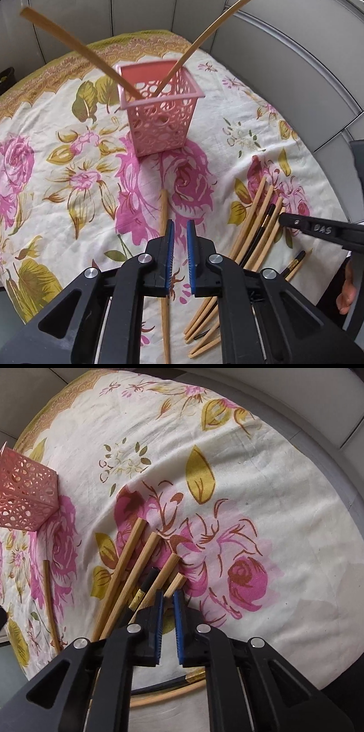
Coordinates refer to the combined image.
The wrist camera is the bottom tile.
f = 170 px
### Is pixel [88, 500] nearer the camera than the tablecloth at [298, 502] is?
no

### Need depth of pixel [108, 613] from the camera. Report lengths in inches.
Depth: 5.6 inches.

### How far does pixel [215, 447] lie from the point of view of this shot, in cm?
12.7 centimeters or so.

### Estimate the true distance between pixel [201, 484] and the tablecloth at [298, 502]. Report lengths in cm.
I'd say 8.2 centimeters.

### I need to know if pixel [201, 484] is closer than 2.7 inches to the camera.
no

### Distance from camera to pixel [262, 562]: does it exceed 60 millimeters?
yes

